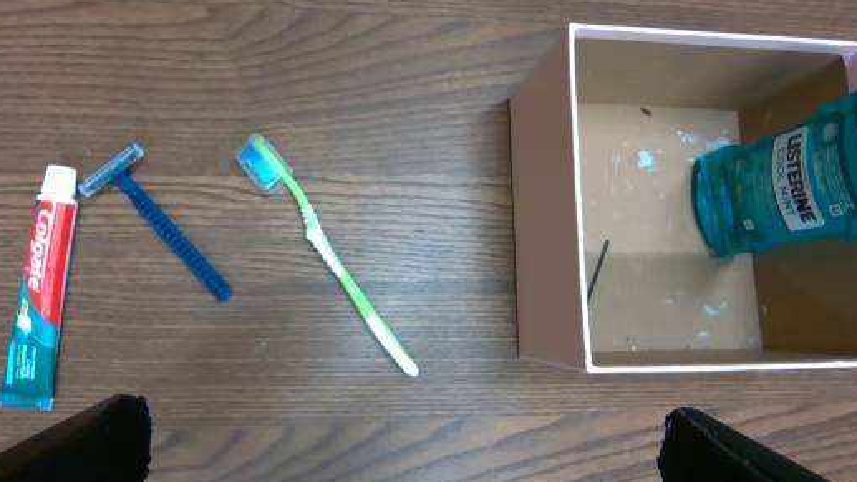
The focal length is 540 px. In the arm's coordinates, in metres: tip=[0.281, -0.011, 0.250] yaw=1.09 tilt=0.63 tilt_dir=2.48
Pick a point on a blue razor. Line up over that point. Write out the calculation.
Blue razor: at (111, 171)
Spot straight below the gripper: (346, 353)
Offset right in the image: about -0.149 m
Offset up in the image: about 0.111 m
Image right, in the arm's axes = (cos(yaw), sin(yaw)) = (cos(1.09), sin(1.09)) = (0.462, 0.887)
Image up, in the arm's axes = (-sin(yaw), cos(yaw)) = (-0.887, 0.462)
Move = offset right * image right + offset up * image up = -0.149 * (0.462, 0.887) + 0.111 * (-0.887, 0.462) = (-0.167, -0.081) m
New position = tip + move = (0.281, -0.011) + (-0.167, -0.081) = (0.114, -0.092) m
Distance to move = sqrt((-0.167)^2 + (-0.081)^2) = 0.186 m
Lined up to begin with (within 0.02 m)? 0.186 >= 0.02, so no
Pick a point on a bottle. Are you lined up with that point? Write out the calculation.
Bottle: at (829, 179)
Spot straight below the gripper: (346, 353)
Offset right in the image: about 0.252 m
Offset up in the image: about 0.098 m
Image right, in the arm's axes = (cos(yaw), sin(yaw)) = (cos(1.09), sin(1.09)) = (0.462, 0.887)
Image up, in the arm's axes = (-sin(yaw), cos(yaw)) = (-0.887, 0.462)
Move = offset right * image right + offset up * image up = 0.252 * (0.462, 0.887) + 0.098 * (-0.887, 0.462) = (0.029, 0.269) m
New position = tip + move = (0.281, -0.011) + (0.029, 0.269) = (0.310, 0.258) m
Distance to move = sqrt(0.029^2 + 0.269^2) = 0.271 m
Lined up (within 0.02 m)? 0.271 >= 0.02, so no
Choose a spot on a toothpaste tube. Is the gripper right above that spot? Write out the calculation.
Toothpaste tube: at (27, 390)
Spot straight below the gripper: (346, 353)
Offset right in the image: about -0.187 m
Offset up in the image: about -0.022 m
Image right, in the arm's axes = (cos(yaw), sin(yaw)) = (cos(1.09), sin(1.09)) = (0.462, 0.887)
Image up, in the arm's axes = (-sin(yaw), cos(yaw)) = (-0.887, 0.462)
Move = offset right * image right + offset up * image up = -0.187 * (0.462, 0.887) + (-0.022) * (-0.887, 0.462) = (-0.067, -0.176) m
New position = tip + move = (0.281, -0.011) + (-0.067, -0.176) = (0.214, -0.187) m
Distance to move = sqrt((-0.067)^2 + (-0.176)^2) = 0.188 m
Lined up (within 0.02 m)? 0.188 >= 0.02, so no
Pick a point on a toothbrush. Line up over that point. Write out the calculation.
Toothbrush: at (262, 163)
Spot straight below the gripper: (346, 353)
Offset right in the image: about -0.058 m
Offset up in the image: about 0.121 m
Image right, in the arm's axes = (cos(yaw), sin(yaw)) = (cos(1.09), sin(1.09)) = (0.462, 0.887)
Image up, in the arm's axes = (-sin(yaw), cos(yaw)) = (-0.887, 0.462)
Move = offset right * image right + offset up * image up = -0.058 * (0.462, 0.887) + 0.121 * (-0.887, 0.462) = (-0.134, 0.004) m
New position = tip + move = (0.281, -0.011) + (-0.134, 0.004) = (0.147, -0.007) m
Distance to move = sqrt((-0.134)^2 + 0.004^2) = 0.134 m
Lined up to begin with (within 0.02 m)? 0.134 >= 0.02, so no
